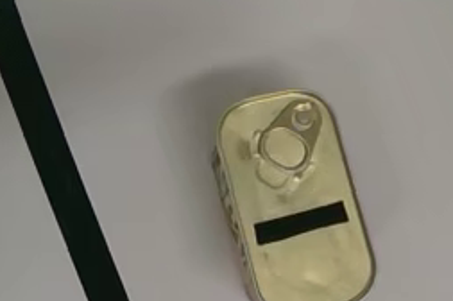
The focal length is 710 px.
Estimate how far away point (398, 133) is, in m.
0.375
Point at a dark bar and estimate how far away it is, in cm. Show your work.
Pixel: (301, 223)
Edges: (256, 235), (344, 211)
Size in the image = sqrt((344 - 256)^2 + (235 - 211)^2) = 91 px
True size: about 4.1 cm
Depth = focal length * true size / size in the image = 710 * 4.1 / 91 = 32.0 cm
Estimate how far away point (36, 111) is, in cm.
34.5
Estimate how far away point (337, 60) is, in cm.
37.4
